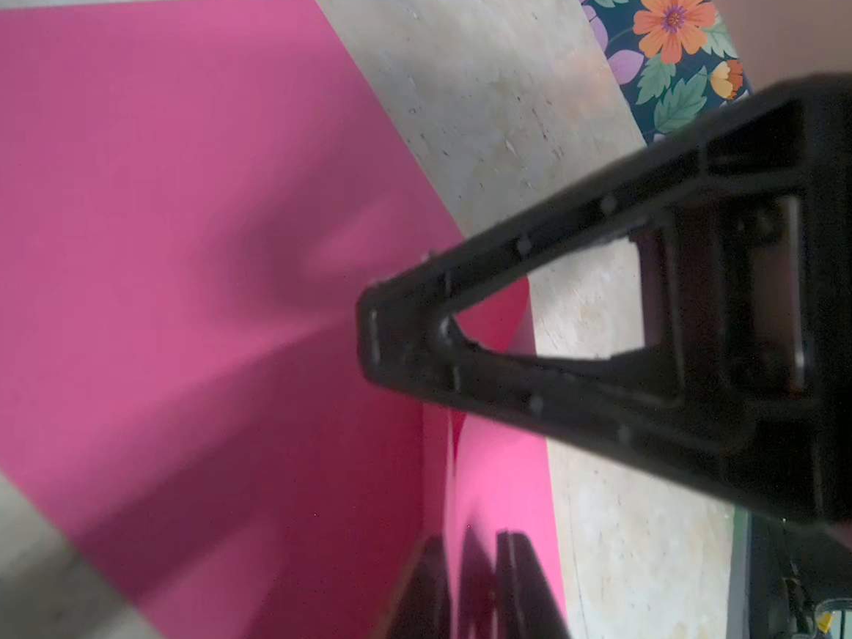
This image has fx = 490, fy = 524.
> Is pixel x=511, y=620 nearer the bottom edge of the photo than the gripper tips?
Yes
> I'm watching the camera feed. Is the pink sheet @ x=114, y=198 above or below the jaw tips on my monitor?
Above
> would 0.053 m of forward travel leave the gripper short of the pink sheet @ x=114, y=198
No
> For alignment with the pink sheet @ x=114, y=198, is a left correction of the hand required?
Yes
